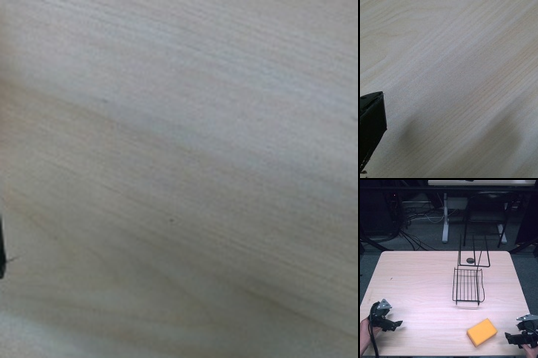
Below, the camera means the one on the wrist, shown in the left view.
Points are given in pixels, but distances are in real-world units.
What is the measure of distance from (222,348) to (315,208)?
0.168 ft

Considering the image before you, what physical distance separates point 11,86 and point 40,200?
0.132ft

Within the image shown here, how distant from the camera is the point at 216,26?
14.7cm

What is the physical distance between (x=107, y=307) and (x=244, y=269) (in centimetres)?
4.2

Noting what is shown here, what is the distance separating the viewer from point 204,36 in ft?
0.478

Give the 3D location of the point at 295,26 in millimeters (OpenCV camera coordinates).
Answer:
(40, -52, 148)

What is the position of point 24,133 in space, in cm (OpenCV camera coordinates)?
(-5.0, -1.5, 13.6)

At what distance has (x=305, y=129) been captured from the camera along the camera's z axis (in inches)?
5.56

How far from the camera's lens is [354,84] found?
14.5cm

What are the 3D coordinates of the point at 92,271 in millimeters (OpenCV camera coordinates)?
(-26, 28, 130)

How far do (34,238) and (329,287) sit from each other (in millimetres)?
91

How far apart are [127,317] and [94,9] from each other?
0.102 metres

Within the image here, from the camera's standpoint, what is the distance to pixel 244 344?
0.128 meters

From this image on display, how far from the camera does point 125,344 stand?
0.415 feet

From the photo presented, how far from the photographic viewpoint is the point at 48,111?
5.43 inches

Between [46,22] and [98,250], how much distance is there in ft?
0.260

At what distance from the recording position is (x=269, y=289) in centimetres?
13.1

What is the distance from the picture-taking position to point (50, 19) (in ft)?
0.473
